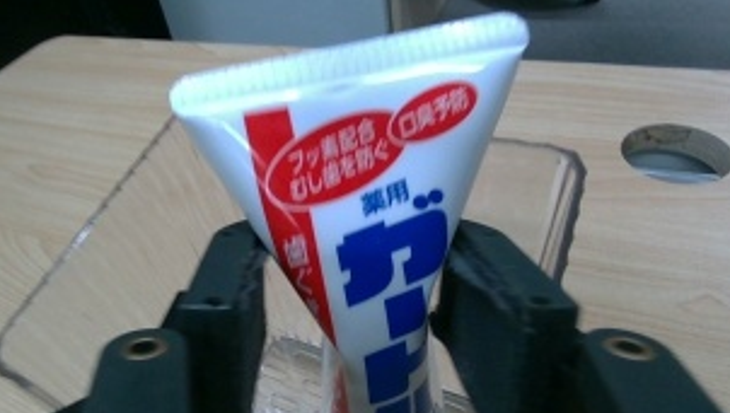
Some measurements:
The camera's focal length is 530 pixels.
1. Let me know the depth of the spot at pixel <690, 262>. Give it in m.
0.237 metres
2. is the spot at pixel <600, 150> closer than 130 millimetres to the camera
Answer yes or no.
no
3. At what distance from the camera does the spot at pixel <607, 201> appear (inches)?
10.5 inches
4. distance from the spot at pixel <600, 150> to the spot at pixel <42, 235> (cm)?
32.1 centimetres
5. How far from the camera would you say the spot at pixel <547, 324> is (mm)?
71 millimetres
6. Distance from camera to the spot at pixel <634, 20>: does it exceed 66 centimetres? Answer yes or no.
yes
